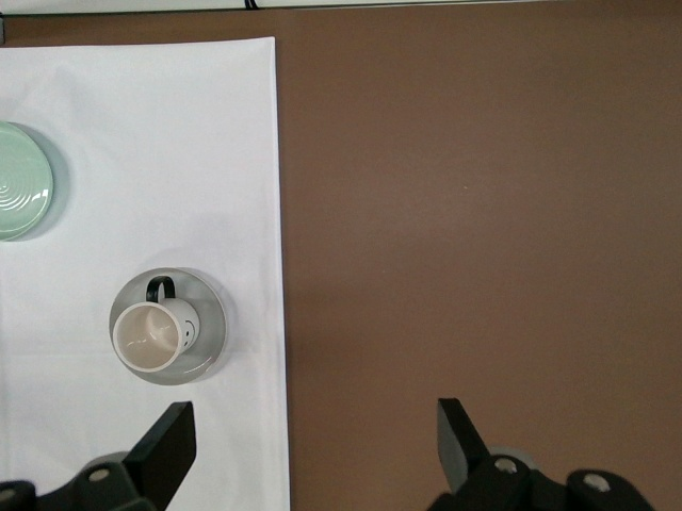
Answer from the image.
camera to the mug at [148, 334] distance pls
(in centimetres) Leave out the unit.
59.3
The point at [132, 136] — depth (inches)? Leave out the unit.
25.3
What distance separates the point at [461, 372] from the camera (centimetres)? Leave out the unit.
63.7
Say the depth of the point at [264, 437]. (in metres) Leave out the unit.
0.654
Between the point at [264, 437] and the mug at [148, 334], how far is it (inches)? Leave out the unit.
9.5
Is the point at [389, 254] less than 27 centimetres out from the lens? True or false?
False.
